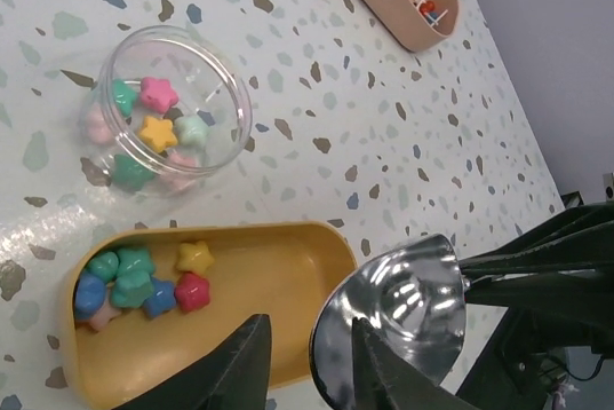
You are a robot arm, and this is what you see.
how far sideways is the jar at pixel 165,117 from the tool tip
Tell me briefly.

0.102 metres left or so.

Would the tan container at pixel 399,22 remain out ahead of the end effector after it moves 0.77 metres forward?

no

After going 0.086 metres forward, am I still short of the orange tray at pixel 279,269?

yes

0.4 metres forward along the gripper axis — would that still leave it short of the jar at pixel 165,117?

no

